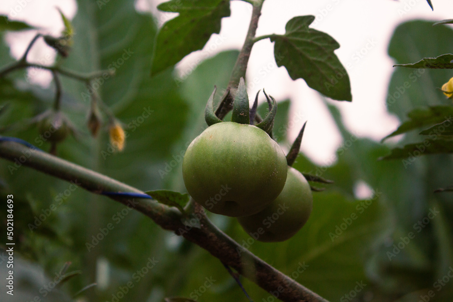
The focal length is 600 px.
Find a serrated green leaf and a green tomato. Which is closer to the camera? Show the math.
Serrated green leaf: pixel (311, 58), depth ≈ 33.1 cm
Green tomato: pixel (234, 169), depth ≈ 26.8 cm
Depths: 26.8 < 33.1
Answer: green tomato
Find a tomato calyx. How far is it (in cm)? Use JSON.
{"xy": [243, 109], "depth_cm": 27.9}
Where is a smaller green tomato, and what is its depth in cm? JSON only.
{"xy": [282, 212], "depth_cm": 30.5}
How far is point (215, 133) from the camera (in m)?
0.272
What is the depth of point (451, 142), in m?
0.306
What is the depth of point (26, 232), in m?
0.472
